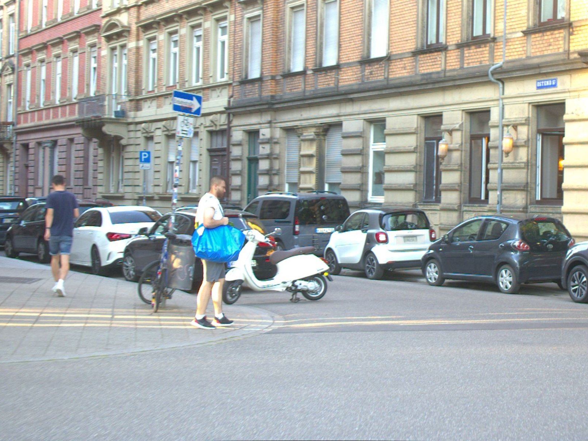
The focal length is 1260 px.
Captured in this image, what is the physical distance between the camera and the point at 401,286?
2397 centimetres

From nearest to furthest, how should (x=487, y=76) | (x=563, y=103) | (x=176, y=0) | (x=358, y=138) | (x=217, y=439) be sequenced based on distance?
(x=217, y=439)
(x=563, y=103)
(x=487, y=76)
(x=358, y=138)
(x=176, y=0)

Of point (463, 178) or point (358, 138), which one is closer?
point (463, 178)

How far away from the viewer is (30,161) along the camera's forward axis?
6559cm

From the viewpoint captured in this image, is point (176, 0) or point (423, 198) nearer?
point (423, 198)

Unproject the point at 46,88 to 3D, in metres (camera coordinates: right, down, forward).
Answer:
(-12.50, -6.59, 63.56)

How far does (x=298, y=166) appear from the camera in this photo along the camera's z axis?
39142 millimetres

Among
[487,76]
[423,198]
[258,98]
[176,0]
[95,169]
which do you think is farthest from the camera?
[95,169]

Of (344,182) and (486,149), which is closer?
(486,149)

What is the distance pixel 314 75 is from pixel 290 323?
21529mm

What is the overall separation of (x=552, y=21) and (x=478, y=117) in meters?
3.52

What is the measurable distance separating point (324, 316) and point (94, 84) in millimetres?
40827

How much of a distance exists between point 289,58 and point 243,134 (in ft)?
12.7

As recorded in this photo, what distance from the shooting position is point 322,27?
3734 cm

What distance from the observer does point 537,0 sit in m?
27.9

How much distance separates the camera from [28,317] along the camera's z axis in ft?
51.3

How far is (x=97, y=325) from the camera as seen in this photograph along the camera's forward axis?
15256 millimetres

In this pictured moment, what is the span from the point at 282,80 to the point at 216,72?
18.7 ft

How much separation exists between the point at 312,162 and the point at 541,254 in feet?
50.4

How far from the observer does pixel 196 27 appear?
45.9m

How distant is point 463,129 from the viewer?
101ft

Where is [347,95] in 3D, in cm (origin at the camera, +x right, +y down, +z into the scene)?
(150, -350, 3548)

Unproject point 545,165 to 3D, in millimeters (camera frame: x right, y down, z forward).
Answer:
(5572, -1199, 27805)
